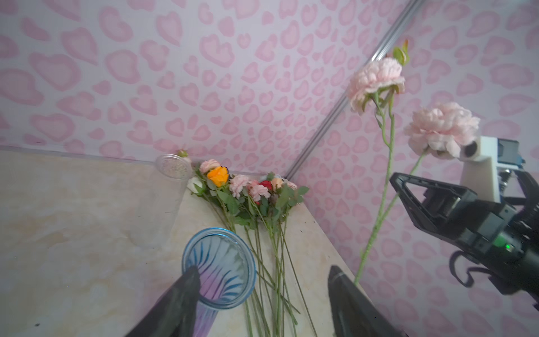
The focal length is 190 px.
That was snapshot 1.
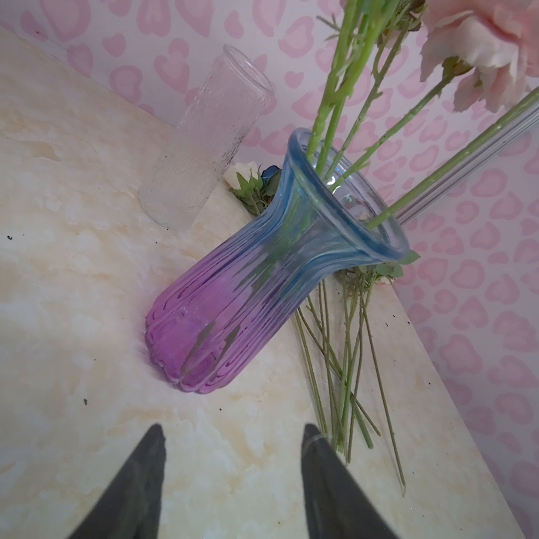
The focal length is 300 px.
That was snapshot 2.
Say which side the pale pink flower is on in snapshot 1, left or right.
right
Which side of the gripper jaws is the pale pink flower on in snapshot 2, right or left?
right
